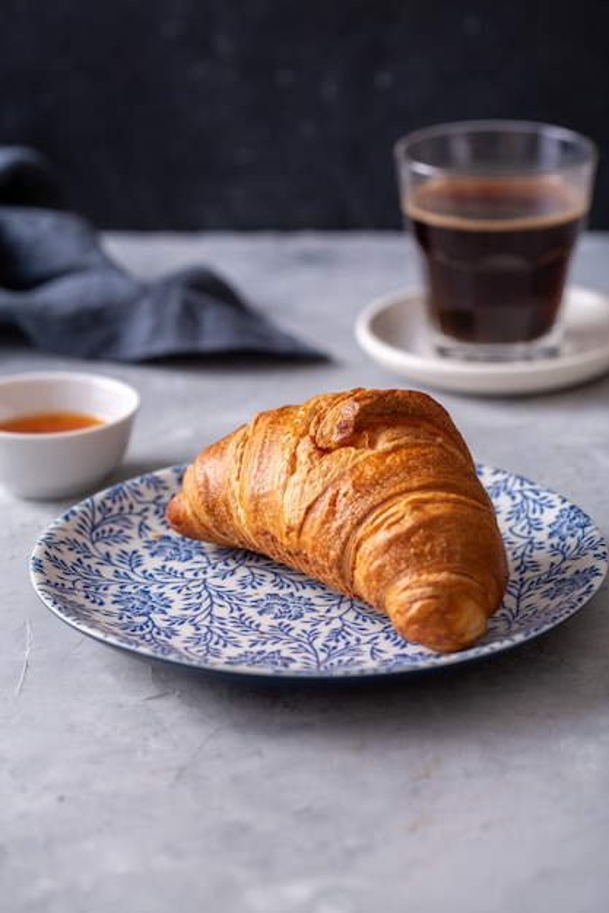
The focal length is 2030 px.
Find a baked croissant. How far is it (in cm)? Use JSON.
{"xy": [359, 508], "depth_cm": 66.0}
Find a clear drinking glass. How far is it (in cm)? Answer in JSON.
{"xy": [494, 229], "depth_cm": 86.2}
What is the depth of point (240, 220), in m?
1.149
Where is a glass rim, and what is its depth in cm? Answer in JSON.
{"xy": [492, 127], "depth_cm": 93.1}
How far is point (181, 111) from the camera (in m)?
1.117
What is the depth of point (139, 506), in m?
0.737
